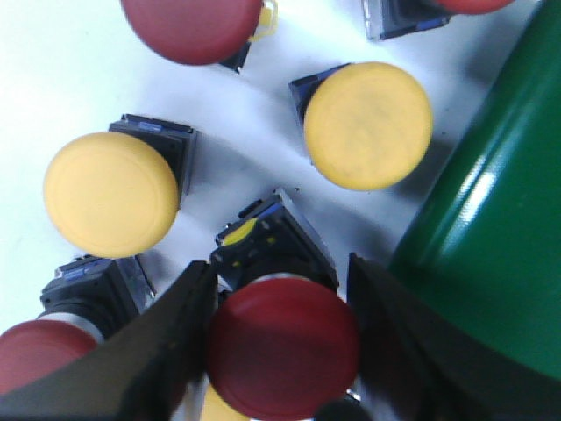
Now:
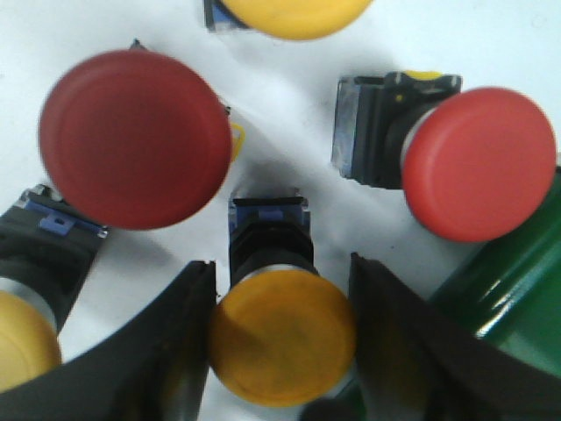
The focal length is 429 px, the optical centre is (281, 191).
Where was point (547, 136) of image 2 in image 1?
out of view
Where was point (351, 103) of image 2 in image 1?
out of view
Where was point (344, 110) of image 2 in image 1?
out of view
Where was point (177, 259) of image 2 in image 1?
[254, 161]
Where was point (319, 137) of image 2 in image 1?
[349, 20]
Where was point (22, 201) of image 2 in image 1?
[124, 120]
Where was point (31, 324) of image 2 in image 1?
[148, 151]
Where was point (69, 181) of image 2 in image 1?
[150, 29]
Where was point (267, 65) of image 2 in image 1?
out of view
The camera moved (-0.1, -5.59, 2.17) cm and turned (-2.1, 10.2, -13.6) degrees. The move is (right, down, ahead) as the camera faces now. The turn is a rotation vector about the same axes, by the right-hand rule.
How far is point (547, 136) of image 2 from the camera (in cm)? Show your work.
In image 1: out of view, so can't triangulate
Depth ≈ 10.2 cm
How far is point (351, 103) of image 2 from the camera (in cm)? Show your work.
In image 1: out of view, so can't triangulate
Depth ≈ 15.1 cm
